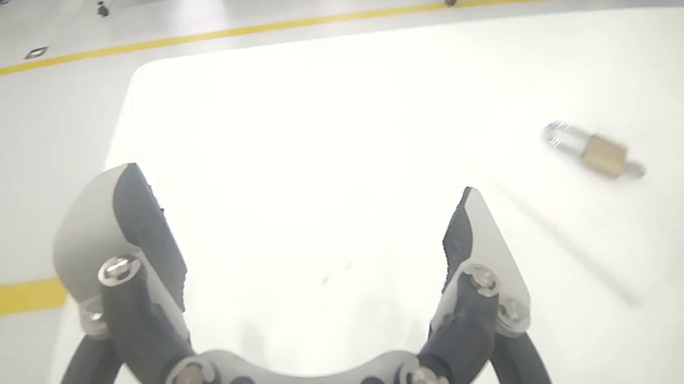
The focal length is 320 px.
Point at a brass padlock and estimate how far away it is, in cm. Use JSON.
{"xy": [605, 156], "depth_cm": 29.7}
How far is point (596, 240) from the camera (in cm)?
25.6
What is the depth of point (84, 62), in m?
1.93
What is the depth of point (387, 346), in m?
0.22
